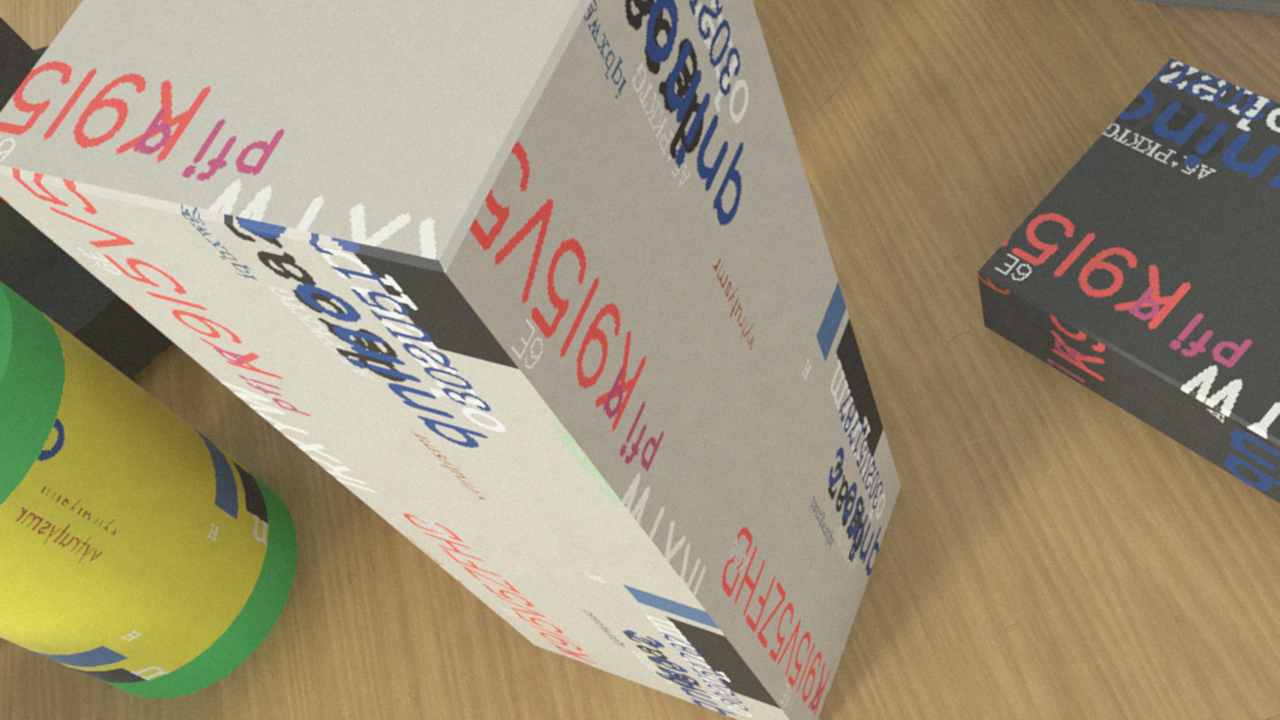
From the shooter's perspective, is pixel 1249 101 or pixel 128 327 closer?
pixel 1249 101

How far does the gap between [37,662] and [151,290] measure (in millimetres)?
232

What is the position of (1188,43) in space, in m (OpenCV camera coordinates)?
(0.149, -0.086, 0.343)

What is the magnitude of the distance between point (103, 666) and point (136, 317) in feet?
0.37

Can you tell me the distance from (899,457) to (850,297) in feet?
0.16

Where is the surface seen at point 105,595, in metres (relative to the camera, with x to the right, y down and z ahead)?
(-0.122, 0.054, 0.289)

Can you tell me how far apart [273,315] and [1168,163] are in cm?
22.2

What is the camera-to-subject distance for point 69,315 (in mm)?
370

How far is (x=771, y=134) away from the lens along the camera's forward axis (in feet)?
0.61

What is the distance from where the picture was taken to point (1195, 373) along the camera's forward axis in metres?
0.27

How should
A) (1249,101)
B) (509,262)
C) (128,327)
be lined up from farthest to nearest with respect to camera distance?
1. (128,327)
2. (1249,101)
3. (509,262)

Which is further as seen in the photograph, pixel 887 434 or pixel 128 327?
pixel 128 327

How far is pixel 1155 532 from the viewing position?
11.06 inches

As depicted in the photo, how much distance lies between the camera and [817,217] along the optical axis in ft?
0.69

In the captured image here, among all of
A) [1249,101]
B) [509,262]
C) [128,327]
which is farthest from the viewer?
[128,327]

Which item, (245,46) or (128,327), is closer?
(245,46)

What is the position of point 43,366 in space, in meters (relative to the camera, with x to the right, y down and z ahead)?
(-0.124, 0.001, 0.263)

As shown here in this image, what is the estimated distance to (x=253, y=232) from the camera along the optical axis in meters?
0.13

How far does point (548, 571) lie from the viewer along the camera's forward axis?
0.744 ft

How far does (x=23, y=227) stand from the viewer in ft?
1.22

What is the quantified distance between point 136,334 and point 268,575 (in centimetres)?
10.0

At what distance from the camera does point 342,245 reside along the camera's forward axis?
0.13 m

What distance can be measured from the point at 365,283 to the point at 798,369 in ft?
0.34
